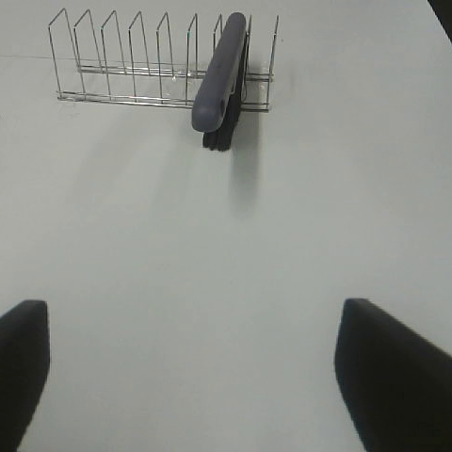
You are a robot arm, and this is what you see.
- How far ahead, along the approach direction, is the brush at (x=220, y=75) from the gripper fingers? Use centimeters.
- Roughly 37.1 cm.
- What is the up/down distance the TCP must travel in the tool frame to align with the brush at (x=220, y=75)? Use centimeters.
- Up 3.0 cm.
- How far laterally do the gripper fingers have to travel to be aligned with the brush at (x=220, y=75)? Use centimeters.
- Right 3.4 cm.
